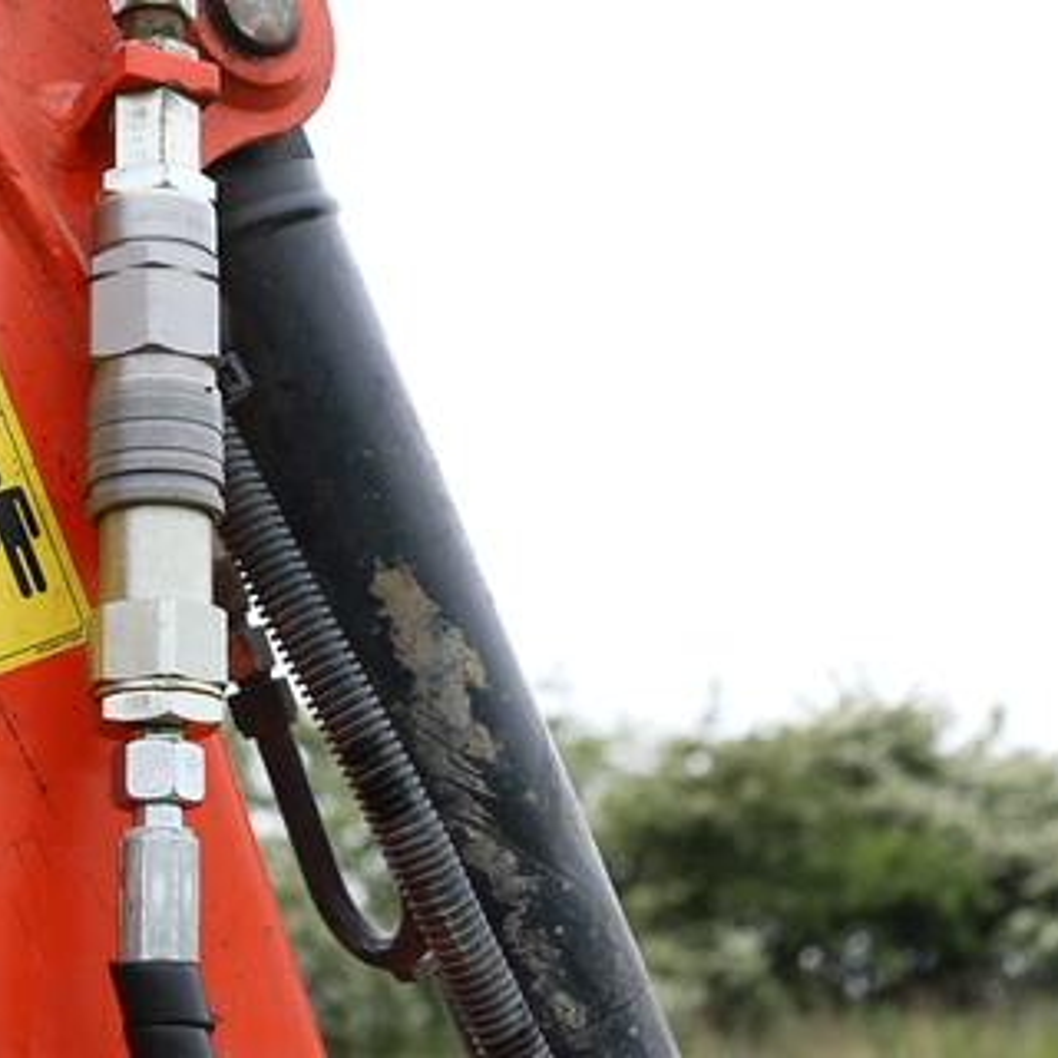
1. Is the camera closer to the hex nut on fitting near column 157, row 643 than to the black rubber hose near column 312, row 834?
Yes
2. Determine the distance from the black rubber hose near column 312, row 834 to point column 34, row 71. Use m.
0.280 meters
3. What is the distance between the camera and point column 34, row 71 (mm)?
619 millimeters
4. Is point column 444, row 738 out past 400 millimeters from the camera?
Yes
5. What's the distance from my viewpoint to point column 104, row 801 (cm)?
56.9 centimeters
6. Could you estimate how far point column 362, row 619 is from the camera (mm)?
659 millimeters
